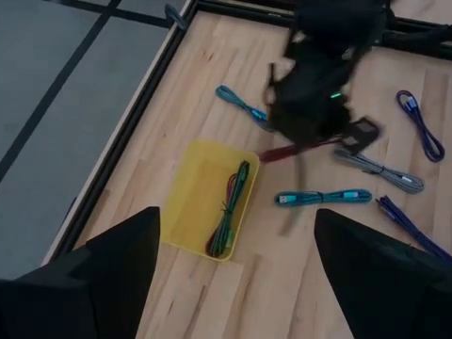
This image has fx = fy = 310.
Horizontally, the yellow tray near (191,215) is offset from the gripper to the left.
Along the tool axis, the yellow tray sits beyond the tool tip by 39.1 cm.
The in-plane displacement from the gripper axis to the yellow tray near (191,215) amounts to 5.5 cm to the left and 20.3 cm down.
